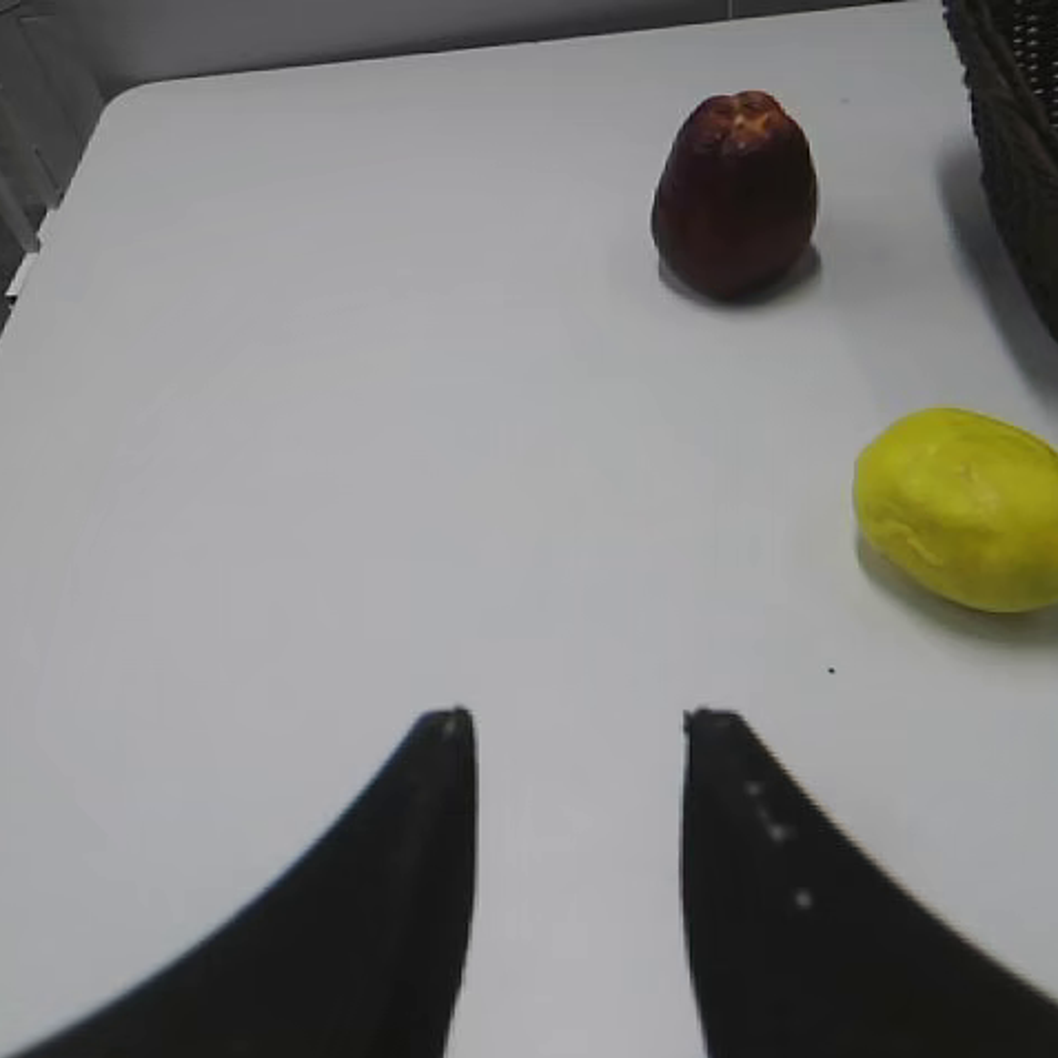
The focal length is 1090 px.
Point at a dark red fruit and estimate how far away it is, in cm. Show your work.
Pixel: (735, 194)
Endpoints: (734, 94), (734, 302)
Size in pixels = 302 - 94 = 208 px
Real size ≈ 8.4 cm
Distance = focal length × real size / size in pixels = 1090 × 8.4 / 208 = 44.0 cm
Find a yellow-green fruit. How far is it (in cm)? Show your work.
Pixel: (979, 506)
Endpoints: (939, 597), (1022, 431)
Size in pixels = √((1022 - 939)² + (597 - 431)²) = 186 px
Real size ≈ 5.9 cm
Distance = focal length × real size / size in pixels = 1090 × 5.9 / 186 = 34.6 cm
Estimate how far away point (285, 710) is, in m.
0.363
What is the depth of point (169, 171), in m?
0.576
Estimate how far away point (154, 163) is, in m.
0.583
